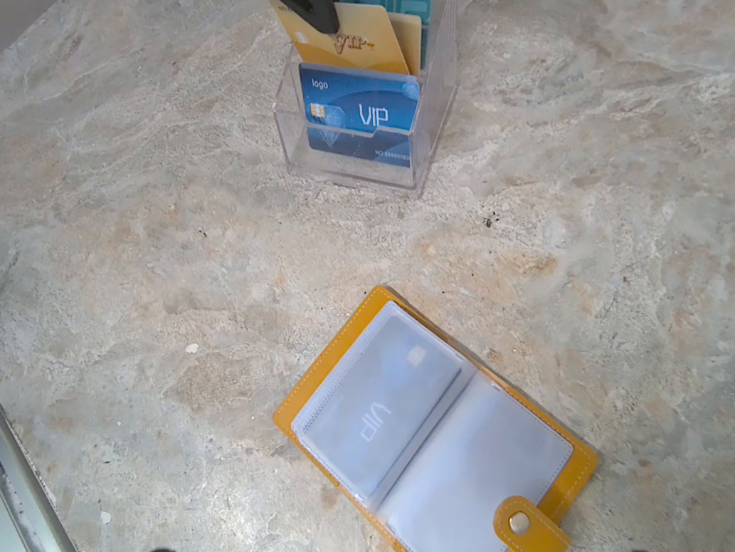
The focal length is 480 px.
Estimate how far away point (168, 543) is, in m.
0.293
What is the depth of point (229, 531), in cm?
28.8
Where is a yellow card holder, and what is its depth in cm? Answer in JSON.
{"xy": [525, 523], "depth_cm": 23.2}
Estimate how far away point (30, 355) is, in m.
0.364
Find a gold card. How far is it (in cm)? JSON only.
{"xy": [364, 48], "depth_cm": 31.7}
